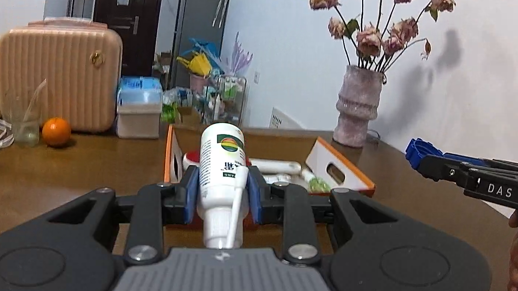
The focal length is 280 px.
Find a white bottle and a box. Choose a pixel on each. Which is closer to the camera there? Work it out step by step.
White bottle: pixel (221, 142), depth ≈ 15.6 cm
Box: pixel (140, 94), depth ≈ 58.2 cm
Depths: 15.6 < 58.2
Answer: white bottle
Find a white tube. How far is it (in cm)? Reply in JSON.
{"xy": [229, 233], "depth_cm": 11.2}
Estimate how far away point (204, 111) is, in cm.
250.9
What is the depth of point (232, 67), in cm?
272.5
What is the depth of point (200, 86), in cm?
277.3
